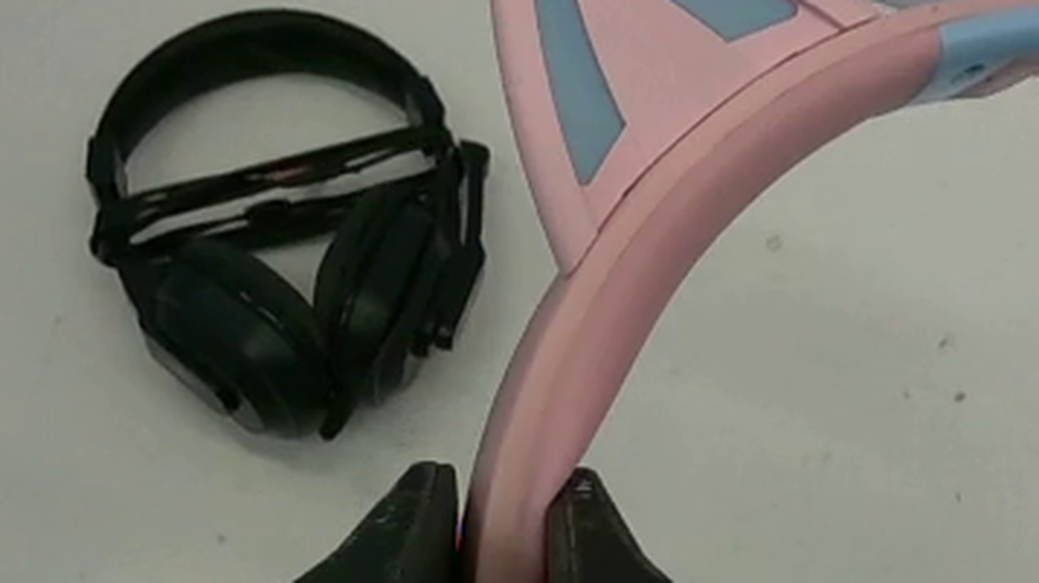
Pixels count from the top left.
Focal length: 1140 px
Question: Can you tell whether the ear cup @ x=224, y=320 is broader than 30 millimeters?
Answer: Yes

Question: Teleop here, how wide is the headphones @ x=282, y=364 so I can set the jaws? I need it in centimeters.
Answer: 16.4 centimeters wide.

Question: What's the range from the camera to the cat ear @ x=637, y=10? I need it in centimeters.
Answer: Roughly 14.3 centimeters.

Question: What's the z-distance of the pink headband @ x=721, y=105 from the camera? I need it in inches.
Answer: About 5.5 inches from the camera.

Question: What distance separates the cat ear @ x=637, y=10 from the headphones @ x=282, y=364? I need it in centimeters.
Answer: Roughly 30.2 centimeters in a straight line.

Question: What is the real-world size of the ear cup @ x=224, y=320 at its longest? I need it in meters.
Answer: 0.080 meters.

